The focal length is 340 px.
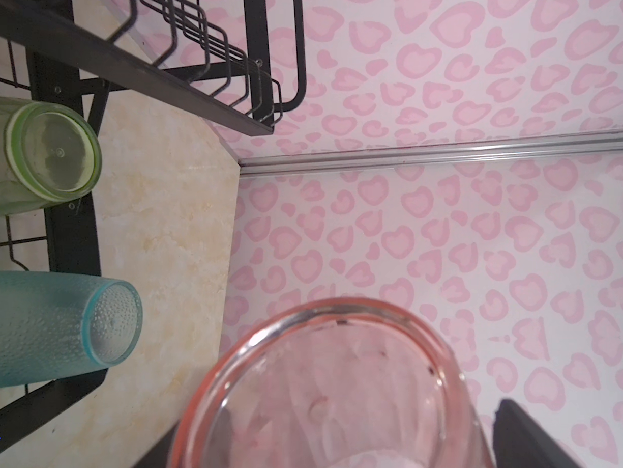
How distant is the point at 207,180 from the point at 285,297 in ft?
0.91

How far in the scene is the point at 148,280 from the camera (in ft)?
1.67

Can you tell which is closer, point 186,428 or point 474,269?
point 186,428

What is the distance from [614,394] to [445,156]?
0.53m

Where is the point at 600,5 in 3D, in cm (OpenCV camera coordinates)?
(41.2, -30.6, 42.9)

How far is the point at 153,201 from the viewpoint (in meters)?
0.52

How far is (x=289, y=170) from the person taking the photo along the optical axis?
82.3cm

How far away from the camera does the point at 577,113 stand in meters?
0.63

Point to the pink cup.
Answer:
[335, 421]

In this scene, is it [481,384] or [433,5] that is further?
[481,384]

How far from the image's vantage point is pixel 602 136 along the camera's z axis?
65.9 cm

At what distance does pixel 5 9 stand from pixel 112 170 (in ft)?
1.31

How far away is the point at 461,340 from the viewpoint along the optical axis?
641 millimetres

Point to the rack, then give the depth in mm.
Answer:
(71, 246), 344 mm

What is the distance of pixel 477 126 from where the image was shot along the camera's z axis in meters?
0.68

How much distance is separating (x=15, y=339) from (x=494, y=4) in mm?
609

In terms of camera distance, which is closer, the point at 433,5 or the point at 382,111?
the point at 433,5

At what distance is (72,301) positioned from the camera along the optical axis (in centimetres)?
25.1

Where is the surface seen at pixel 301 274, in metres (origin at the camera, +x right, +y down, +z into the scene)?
(-0.016, 0.082, 0.762)
